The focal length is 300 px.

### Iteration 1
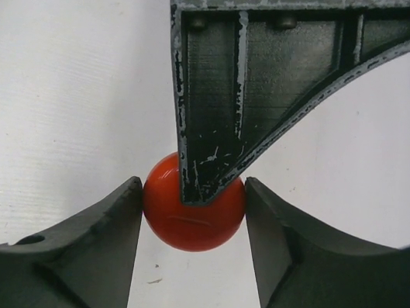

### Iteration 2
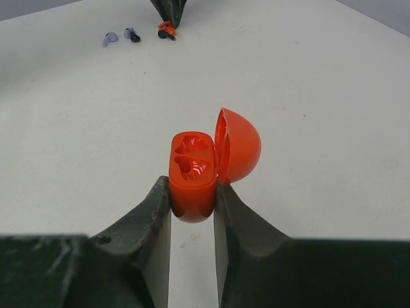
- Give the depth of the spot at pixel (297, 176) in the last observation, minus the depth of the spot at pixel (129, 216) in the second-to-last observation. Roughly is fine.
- 0.21 metres.

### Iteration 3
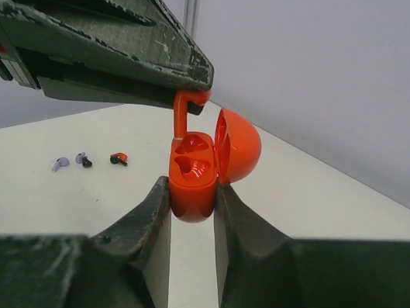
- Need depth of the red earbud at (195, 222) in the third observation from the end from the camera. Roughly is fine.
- ~0.13 metres.
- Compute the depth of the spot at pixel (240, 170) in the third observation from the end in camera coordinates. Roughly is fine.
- ~0.12 metres.

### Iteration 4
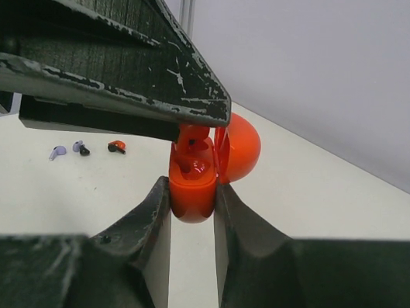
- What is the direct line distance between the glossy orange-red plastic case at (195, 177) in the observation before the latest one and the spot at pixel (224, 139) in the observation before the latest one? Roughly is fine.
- ~0.02 metres.
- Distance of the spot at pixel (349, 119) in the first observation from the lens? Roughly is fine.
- ~0.47 metres.
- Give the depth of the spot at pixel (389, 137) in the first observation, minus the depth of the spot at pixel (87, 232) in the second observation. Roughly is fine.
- 0.22 metres.
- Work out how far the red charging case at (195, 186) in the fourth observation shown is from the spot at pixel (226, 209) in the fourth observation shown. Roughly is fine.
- ~0.02 metres.
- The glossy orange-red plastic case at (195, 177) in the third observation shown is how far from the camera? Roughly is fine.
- ~0.13 metres.
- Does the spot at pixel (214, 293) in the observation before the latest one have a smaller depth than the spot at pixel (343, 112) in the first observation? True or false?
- True.
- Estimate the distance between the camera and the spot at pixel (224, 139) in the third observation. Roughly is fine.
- ~0.13 metres.
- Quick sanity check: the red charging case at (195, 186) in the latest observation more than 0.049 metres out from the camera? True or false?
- True.
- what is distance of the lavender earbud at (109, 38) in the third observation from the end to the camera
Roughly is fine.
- ~0.49 metres.
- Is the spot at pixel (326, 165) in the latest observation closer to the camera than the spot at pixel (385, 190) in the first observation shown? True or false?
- False.
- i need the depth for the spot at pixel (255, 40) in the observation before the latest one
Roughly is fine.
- ~0.71 metres.
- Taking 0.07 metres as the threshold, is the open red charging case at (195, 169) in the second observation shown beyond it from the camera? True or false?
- True.
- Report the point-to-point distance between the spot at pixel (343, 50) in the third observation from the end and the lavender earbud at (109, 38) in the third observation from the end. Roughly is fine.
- ~0.39 metres.
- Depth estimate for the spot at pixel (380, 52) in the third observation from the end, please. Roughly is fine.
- ~0.49 metres.
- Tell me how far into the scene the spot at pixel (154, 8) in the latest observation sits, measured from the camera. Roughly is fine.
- ~0.10 metres.
